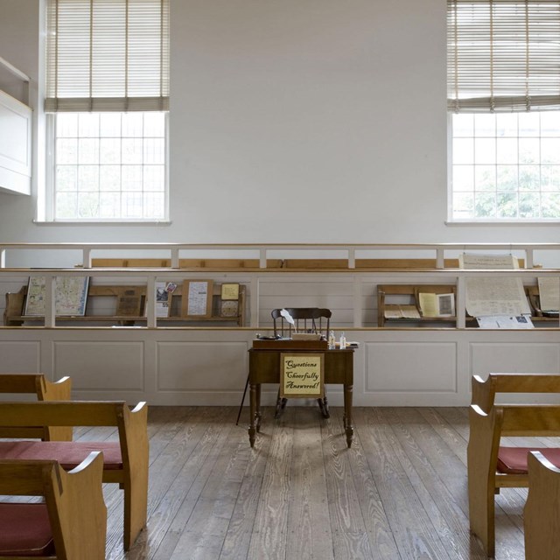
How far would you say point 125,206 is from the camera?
7.98 meters

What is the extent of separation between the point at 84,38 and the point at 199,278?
168 inches

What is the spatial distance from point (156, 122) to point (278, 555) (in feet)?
22.7

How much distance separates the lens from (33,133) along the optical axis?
304 inches

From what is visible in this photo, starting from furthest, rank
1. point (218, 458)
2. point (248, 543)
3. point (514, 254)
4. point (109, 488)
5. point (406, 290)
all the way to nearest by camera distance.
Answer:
point (514, 254)
point (406, 290)
point (218, 458)
point (109, 488)
point (248, 543)

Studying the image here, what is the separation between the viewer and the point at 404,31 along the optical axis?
759 cm

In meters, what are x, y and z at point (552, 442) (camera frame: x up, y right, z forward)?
(-1.15, 1.93, 3.80)

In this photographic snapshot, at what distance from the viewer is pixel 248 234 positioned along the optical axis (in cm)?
761

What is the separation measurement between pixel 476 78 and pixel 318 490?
6825mm

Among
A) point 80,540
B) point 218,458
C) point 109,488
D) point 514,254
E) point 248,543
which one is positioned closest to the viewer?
point 80,540

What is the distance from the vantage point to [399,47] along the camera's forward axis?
7.58 metres

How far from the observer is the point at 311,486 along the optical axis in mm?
3002

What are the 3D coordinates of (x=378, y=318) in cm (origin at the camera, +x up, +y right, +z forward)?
(-42, 106, 578)

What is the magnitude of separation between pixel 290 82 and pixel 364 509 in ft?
20.8

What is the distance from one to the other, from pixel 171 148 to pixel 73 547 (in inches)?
262

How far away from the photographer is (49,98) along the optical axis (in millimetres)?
7828

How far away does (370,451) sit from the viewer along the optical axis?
3.61 metres

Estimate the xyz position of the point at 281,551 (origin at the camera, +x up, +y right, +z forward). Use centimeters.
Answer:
(-115, 1, 227)

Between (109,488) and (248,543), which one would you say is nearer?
(248,543)

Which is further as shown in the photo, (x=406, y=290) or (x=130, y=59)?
(x=130, y=59)

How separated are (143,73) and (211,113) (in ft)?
3.94

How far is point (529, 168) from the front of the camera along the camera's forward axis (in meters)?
7.95
